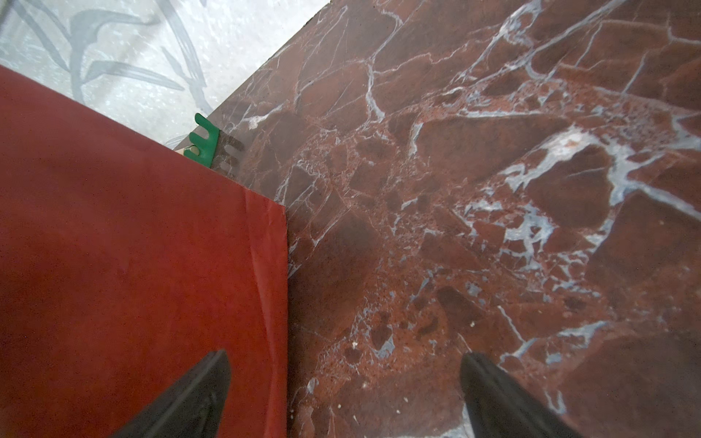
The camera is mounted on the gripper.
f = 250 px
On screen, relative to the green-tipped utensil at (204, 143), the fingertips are lower.
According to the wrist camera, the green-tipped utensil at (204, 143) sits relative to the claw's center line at 1.7 cm up.
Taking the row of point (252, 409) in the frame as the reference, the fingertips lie above it.
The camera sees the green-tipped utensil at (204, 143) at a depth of 38.2 cm.
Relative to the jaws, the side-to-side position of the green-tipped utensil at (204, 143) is 21.8 cm left.
